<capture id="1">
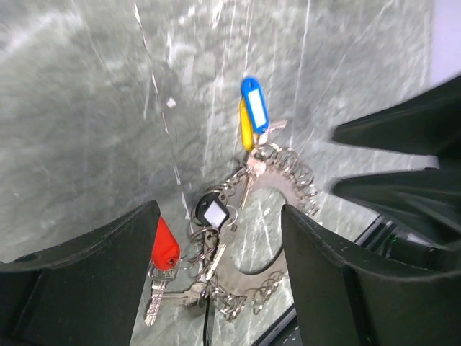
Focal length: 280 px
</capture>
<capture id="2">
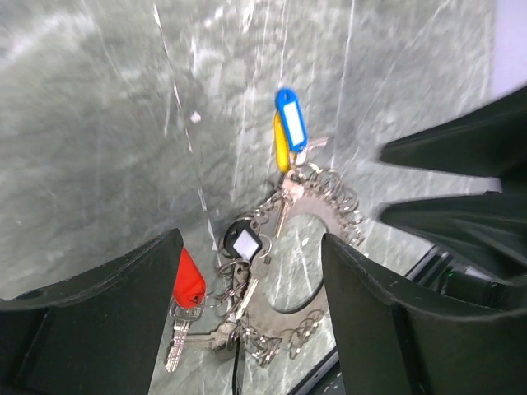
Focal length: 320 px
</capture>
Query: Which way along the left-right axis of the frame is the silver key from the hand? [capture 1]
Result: left
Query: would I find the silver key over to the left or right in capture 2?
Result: left
